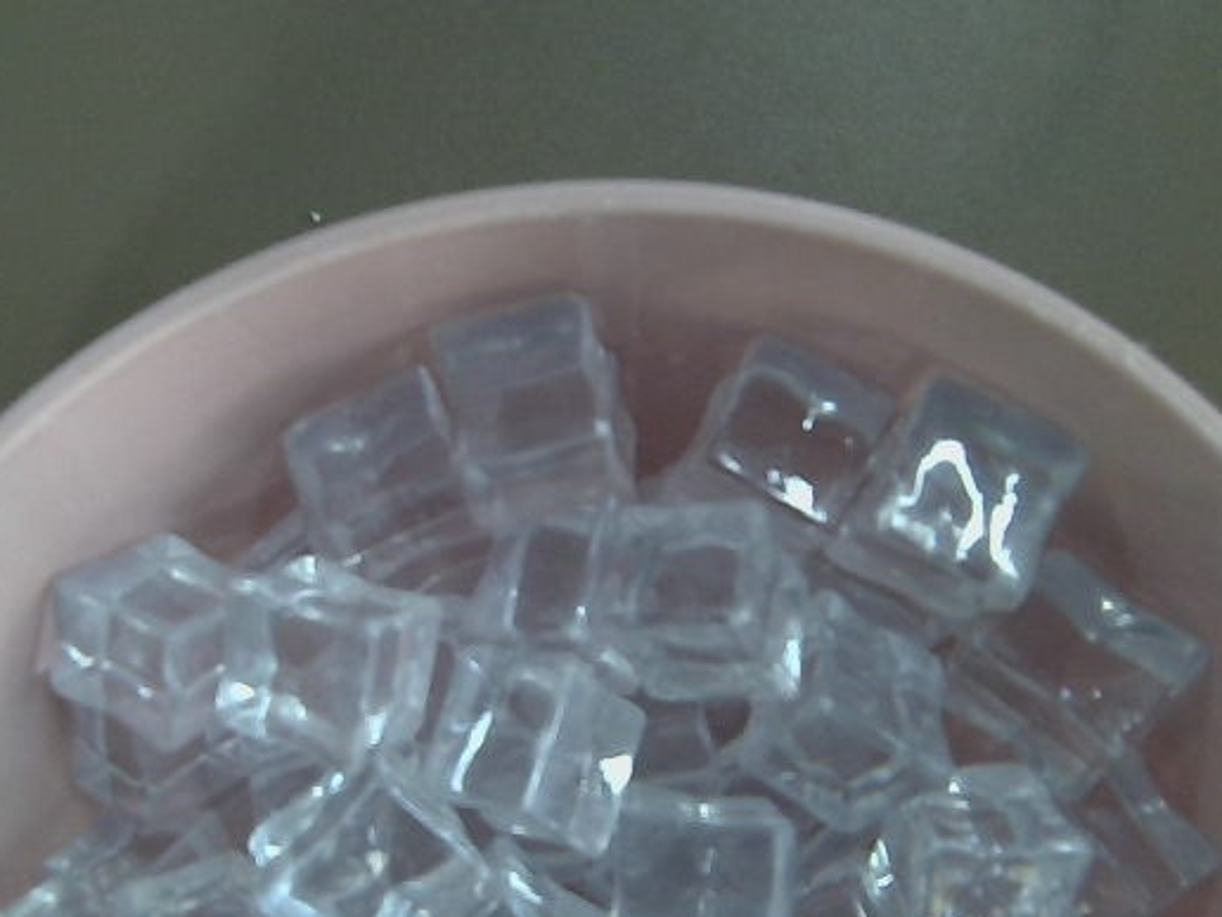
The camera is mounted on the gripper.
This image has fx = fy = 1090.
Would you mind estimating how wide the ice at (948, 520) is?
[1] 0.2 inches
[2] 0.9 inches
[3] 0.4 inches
[2] 0.9 inches
